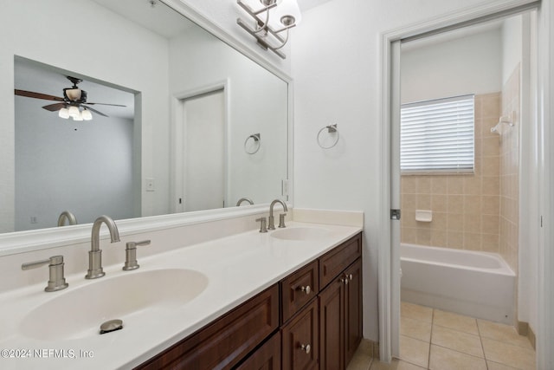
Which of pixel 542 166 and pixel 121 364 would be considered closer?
pixel 121 364

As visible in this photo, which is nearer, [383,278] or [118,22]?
[118,22]

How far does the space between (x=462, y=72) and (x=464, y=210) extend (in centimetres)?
144

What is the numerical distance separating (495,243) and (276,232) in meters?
2.37

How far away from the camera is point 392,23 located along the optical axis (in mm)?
1637

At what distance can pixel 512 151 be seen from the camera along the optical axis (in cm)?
208

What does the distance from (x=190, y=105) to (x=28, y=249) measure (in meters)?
0.86

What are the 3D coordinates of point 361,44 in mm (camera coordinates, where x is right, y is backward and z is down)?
(573, -1741, -952)

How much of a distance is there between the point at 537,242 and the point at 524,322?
87 centimetres

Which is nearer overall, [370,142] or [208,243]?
[208,243]

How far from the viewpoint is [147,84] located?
1.13m

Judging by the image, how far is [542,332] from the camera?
130cm

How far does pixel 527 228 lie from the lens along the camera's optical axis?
1.76m

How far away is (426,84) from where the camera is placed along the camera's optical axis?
9.32 feet

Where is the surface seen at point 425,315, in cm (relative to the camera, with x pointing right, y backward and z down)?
(126, -217, 111)

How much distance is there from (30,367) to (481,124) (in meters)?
3.40

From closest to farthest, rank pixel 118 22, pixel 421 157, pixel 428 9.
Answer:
pixel 118 22, pixel 428 9, pixel 421 157

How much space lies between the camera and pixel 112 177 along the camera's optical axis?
1000 mm

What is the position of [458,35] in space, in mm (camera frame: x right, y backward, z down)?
(1845, -2609, -1515)

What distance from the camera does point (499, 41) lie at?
8.16 ft

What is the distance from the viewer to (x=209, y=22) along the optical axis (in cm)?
132

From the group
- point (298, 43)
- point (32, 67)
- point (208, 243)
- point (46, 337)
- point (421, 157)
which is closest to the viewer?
point (46, 337)

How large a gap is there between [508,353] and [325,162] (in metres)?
1.73
